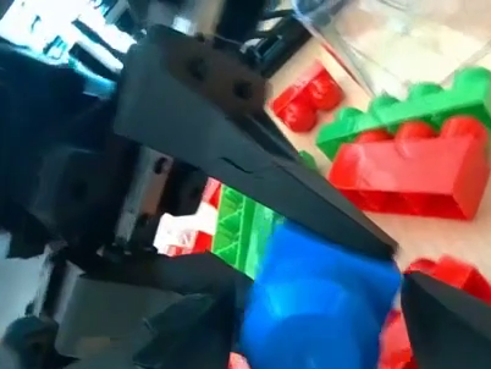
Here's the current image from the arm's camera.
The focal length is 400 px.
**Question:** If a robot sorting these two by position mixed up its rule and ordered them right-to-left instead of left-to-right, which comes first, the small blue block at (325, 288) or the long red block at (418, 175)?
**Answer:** the long red block

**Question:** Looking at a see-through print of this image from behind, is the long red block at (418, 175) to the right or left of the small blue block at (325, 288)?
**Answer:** left

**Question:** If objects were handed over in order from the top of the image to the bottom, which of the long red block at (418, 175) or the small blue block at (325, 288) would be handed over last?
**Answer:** the small blue block

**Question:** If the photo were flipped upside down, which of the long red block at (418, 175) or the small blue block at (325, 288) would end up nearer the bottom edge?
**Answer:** the long red block

